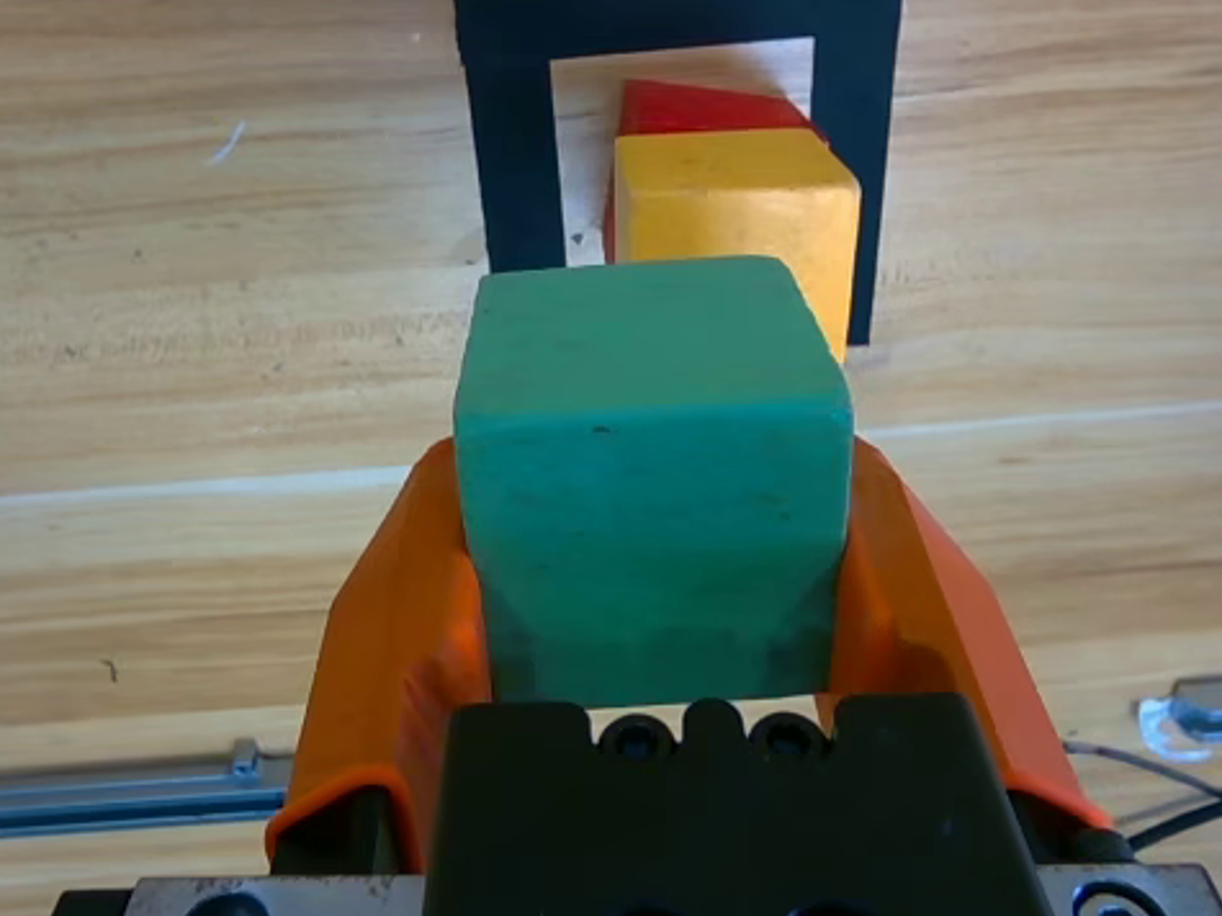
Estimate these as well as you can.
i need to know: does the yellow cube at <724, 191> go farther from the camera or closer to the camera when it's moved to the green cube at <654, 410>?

Closer

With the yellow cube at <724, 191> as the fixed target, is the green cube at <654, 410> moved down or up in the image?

Up

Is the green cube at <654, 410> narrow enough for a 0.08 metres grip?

Yep

